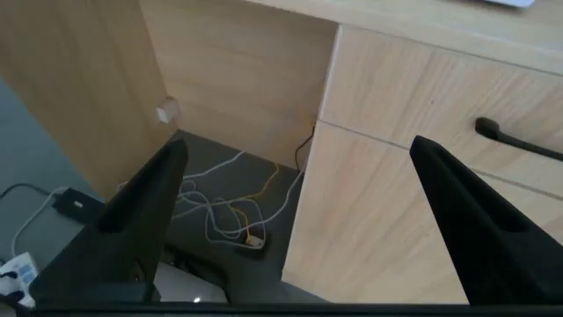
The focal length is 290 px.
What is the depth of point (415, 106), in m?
0.31
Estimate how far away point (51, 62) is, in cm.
78.3
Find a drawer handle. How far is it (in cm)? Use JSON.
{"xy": [487, 128], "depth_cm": 29.2}
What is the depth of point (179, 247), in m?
1.13
